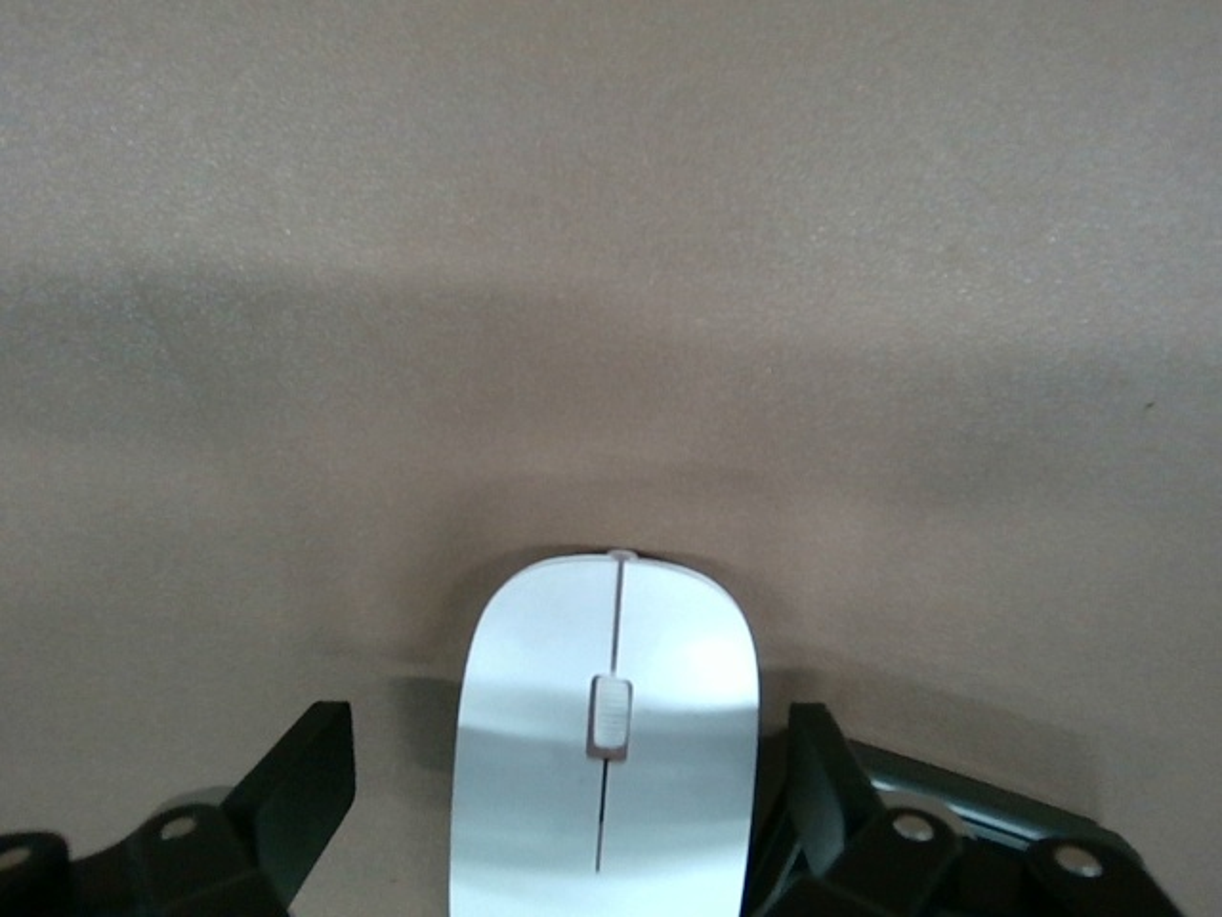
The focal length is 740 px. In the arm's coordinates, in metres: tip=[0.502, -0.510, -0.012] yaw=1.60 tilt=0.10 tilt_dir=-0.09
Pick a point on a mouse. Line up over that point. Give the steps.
Mouse: at (608, 740)
Spot straight below the gripper: (570, 746)
Gap right in the picture ≈ 0.010 m
Gap up in the picture ≈ 0.019 m
Picture right, in the arm's axes = (cos(yaw), sin(yaw)) = (cos(1.60), sin(1.60)) = (-0.029, 1.000)
Picture up, in the arm's axes = (-sin(yaw), cos(yaw)) = (-1.000, -0.029)
Move = gap right × picture right + gap up × picture up = 0.010 × (-0.029, 1.000) + 0.019 × (-1.000, -0.029) = (-0.019, 0.009) m
Target = tip + move = (0.502, -0.510) + (-0.019, 0.009) = (0.483, -0.501) m
Distance to move = √((-0.019)² + 0.009²) = 0.021 m
Lined up before the move (within 0.02 m)? 0.021 ≥ 0.02, so no
